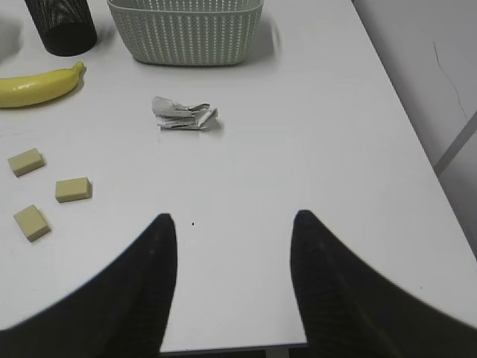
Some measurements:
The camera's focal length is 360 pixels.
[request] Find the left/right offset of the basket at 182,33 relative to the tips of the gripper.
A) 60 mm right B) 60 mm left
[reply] B)
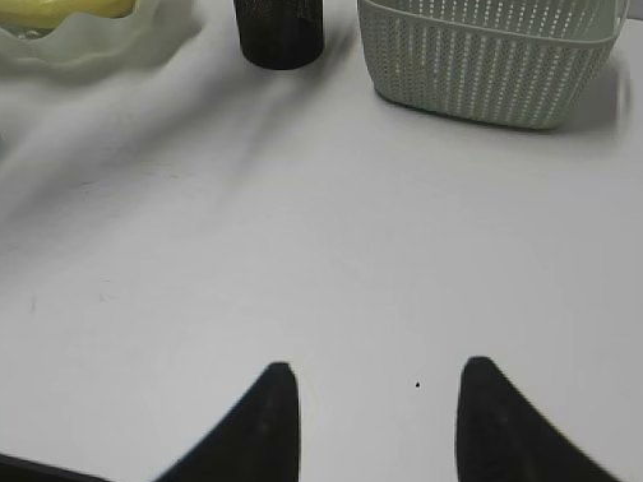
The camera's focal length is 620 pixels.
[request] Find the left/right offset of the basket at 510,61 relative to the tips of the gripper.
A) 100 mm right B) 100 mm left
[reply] A)
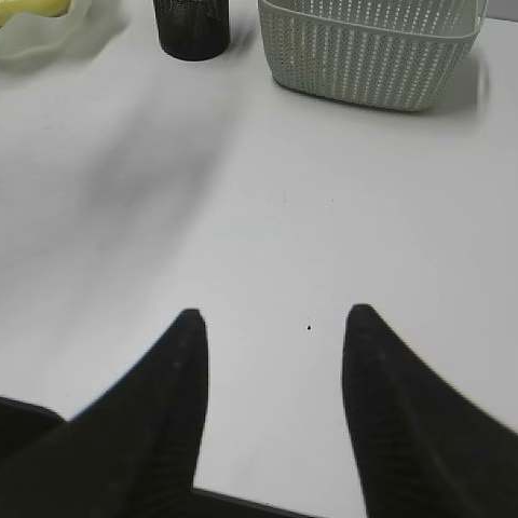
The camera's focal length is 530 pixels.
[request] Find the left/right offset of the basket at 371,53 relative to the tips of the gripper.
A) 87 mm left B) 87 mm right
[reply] B)
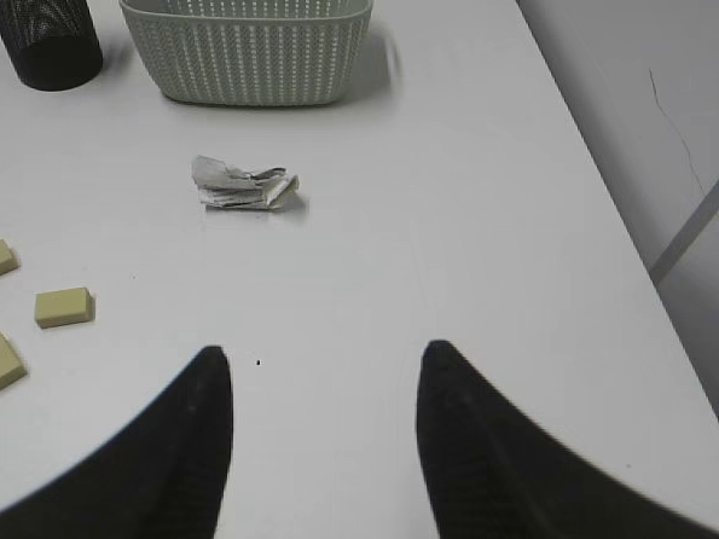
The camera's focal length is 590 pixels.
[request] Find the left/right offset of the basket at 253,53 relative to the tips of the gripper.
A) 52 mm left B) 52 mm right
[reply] A)
